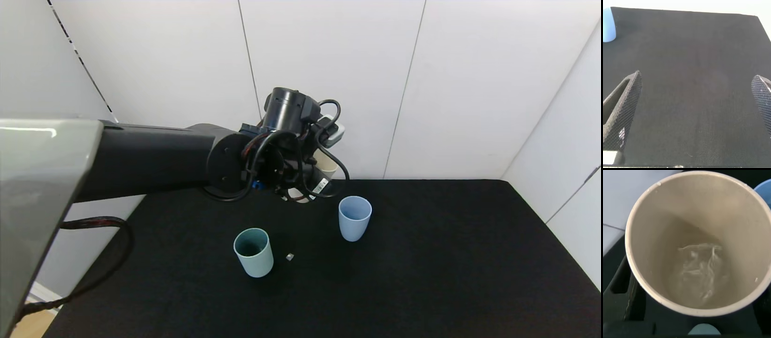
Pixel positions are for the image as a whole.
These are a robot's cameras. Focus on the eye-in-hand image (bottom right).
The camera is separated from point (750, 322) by 28.2 cm.
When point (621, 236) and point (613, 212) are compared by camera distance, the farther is point (621, 236).
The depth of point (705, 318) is 31.1 cm.
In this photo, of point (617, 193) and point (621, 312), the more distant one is point (617, 193).
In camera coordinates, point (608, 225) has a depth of 37.5 cm.
